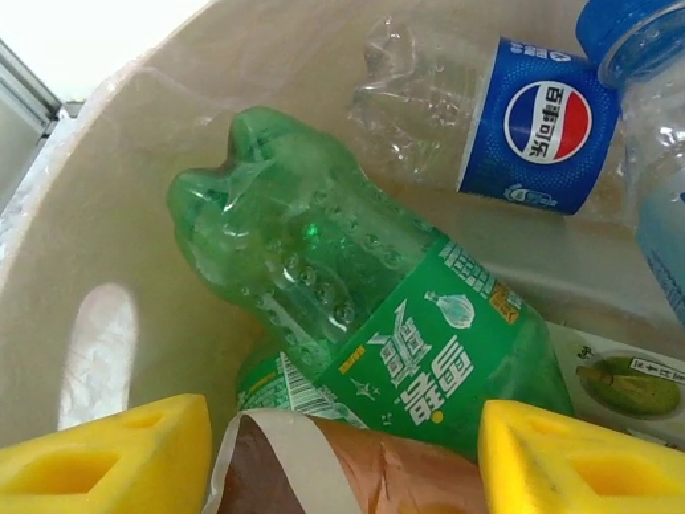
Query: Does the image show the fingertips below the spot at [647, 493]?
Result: No.
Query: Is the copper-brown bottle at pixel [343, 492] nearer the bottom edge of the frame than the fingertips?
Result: Yes.
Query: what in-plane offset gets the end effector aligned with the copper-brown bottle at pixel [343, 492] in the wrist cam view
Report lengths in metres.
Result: 0.000 m to the left and 0.007 m down to line up with the copper-brown bottle at pixel [343, 492].
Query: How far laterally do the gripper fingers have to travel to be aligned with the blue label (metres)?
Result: 0.052 m to the right, more or less.
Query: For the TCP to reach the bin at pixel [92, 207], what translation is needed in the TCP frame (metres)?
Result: You'd move 0.077 m to the left, 0.011 m up and 0.073 m forward.
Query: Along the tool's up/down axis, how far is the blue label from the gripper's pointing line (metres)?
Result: 0.030 m up in the wrist view.
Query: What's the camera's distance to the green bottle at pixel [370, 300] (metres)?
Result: It's about 0.134 m away.
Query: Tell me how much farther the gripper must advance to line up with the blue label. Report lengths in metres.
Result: 0.104 m.
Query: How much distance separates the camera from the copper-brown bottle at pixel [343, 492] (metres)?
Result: It's 0.089 m away.
